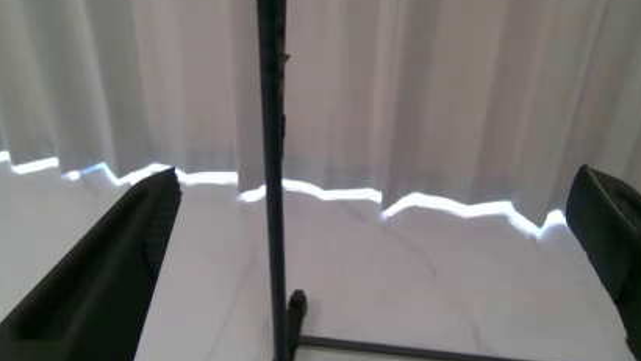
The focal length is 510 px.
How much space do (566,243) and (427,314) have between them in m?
0.48

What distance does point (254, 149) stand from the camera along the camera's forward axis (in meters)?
1.42

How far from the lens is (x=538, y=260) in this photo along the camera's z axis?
4.078 ft

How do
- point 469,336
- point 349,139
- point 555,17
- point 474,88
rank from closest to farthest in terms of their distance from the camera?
point 469,336 → point 555,17 → point 474,88 → point 349,139

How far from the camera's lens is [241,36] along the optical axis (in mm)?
1277

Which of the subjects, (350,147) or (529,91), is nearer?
(529,91)

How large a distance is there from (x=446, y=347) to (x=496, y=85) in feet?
2.14

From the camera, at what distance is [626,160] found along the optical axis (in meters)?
1.24

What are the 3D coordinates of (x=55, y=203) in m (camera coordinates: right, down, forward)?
(-0.718, 0.065, 1.386)

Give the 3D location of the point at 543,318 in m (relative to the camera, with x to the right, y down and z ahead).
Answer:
(0.487, 0.300, 1.073)

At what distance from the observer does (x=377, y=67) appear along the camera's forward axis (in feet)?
4.22

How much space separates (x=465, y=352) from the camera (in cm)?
99.2

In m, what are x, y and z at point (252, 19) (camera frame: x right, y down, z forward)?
(-0.164, -0.394, 1.255)

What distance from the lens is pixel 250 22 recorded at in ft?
4.12

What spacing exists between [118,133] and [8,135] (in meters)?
0.33

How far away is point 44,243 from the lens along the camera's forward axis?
124.9 centimetres

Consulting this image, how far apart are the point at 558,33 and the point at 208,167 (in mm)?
988

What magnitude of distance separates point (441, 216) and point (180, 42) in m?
0.84

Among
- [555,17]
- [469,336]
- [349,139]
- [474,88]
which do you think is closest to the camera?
[469,336]

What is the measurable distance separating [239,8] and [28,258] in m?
0.78

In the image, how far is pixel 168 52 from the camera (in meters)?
1.35

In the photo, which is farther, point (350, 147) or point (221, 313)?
point (350, 147)
